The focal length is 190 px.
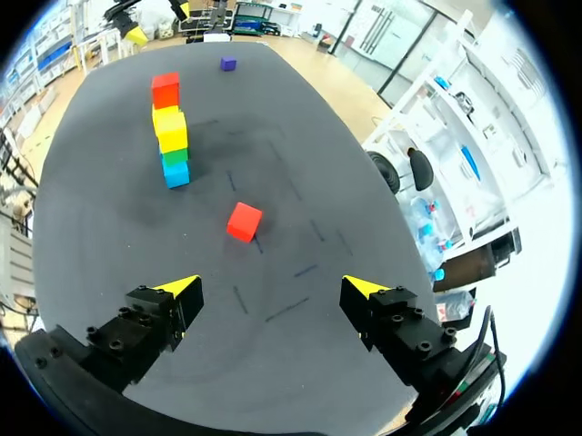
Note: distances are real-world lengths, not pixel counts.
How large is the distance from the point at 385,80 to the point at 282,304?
341.7cm

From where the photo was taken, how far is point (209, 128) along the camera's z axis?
279mm

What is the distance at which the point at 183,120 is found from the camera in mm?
162

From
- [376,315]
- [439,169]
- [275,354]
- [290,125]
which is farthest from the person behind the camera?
[439,169]

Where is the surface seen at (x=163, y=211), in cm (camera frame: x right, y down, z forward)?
(-14.2, -0.1, 20.7)

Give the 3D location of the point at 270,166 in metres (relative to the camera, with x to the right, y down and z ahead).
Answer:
(-0.012, -0.067, 0.281)

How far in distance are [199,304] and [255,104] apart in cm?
36.1

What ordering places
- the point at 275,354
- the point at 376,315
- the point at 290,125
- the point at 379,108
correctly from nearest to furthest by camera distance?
the point at 376,315 → the point at 275,354 → the point at 290,125 → the point at 379,108

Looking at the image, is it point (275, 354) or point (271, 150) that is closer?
point (275, 354)

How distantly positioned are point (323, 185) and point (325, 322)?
0.662 ft

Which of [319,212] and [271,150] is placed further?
[271,150]

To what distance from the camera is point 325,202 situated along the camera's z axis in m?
0.283

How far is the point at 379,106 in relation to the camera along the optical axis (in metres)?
2.214

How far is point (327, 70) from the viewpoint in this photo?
2232 millimetres

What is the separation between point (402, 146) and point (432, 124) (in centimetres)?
32.6

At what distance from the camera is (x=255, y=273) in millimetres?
212

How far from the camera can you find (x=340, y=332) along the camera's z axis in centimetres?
20.8

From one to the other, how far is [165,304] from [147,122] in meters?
0.326

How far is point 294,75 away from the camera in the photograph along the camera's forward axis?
44.2 centimetres

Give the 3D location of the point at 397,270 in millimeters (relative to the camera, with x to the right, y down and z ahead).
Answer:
(206, 102, 276)

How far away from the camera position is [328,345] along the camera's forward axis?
19.7cm

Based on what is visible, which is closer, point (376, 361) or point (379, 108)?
point (376, 361)

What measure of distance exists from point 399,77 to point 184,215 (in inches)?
131.52
